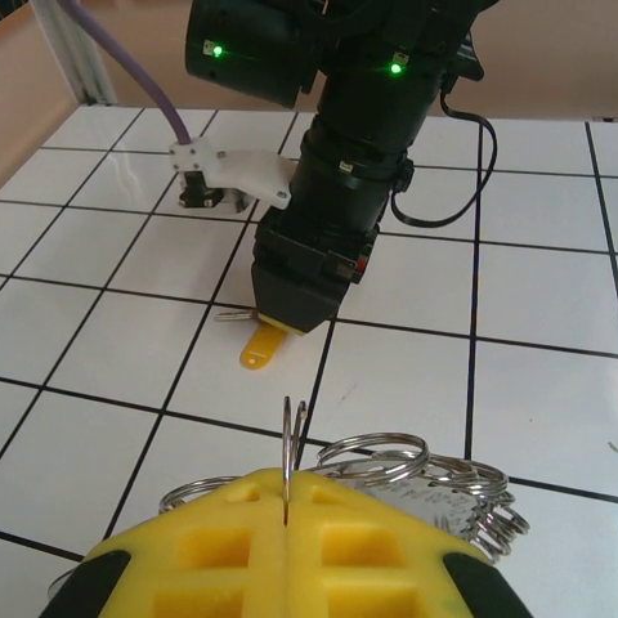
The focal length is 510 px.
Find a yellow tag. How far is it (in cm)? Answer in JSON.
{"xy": [269, 337], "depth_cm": 37.8}
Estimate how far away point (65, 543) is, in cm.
30.1
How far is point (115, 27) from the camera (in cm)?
65.4
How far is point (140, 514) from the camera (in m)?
0.307
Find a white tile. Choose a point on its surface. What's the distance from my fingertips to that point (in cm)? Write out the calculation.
Where the fingertips would meet: at (287, 497), depth ≈ 9.4 cm
White tile: at (54, 489), depth ≈ 32.3 cm
Ahead = object depth - fingertip depth = 32.3 - 9.4 = 22.9 cm
Right of the fingertips ≈ -14.5 cm
Down from the fingertips ≈ 8.0 cm
Distance = sqrt(ahead^2 + right^2 + down^2) = sqrt(22.9^2 + (-14.5)^2 + 8.0^2) = 28.3 cm
